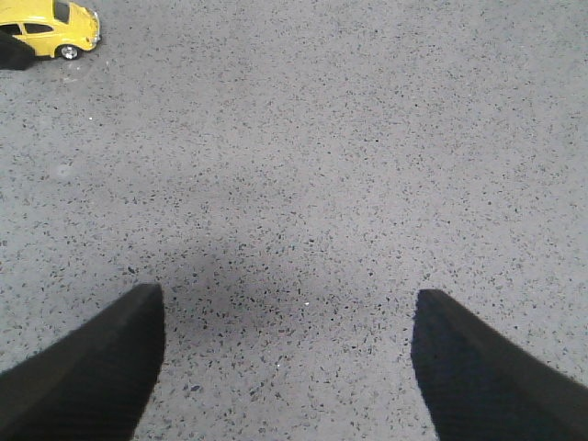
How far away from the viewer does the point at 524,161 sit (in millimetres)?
353

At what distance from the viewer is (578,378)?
28.0 centimetres

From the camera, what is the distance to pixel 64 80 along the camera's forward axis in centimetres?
35.0

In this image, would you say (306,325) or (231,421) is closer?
(231,421)

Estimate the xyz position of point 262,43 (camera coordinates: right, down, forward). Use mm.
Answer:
(-24, -141, 385)

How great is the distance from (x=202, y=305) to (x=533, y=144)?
282 mm

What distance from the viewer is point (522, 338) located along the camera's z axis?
0.288 m

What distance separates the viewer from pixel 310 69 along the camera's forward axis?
377 millimetres

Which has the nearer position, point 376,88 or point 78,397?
point 78,397

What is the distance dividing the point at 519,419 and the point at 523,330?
254 millimetres

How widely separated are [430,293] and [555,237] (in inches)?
10.39

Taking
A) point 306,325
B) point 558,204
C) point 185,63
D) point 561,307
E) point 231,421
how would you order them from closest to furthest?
1. point 231,421
2. point 306,325
3. point 561,307
4. point 558,204
5. point 185,63

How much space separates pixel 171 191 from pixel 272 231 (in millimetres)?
76

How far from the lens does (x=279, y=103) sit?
0.358 meters

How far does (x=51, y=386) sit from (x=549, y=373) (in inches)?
3.16

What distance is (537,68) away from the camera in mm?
401

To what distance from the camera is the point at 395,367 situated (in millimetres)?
274

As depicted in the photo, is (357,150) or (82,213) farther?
(357,150)

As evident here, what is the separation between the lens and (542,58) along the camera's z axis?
40.7 cm

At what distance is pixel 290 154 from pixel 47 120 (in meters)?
0.179

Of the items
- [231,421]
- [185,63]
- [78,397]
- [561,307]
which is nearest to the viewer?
[78,397]

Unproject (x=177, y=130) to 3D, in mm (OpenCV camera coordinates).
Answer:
(-84, -60, 338)

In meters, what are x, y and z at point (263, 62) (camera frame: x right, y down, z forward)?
(-0.023, -0.122, 0.375)
